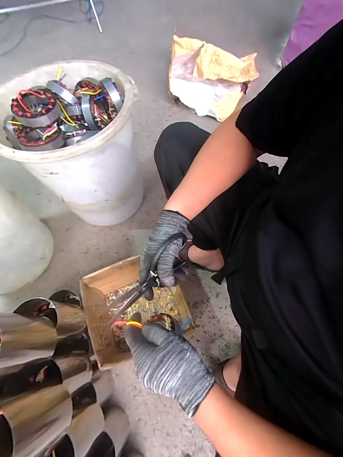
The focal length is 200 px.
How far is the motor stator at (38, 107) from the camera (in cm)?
56.7
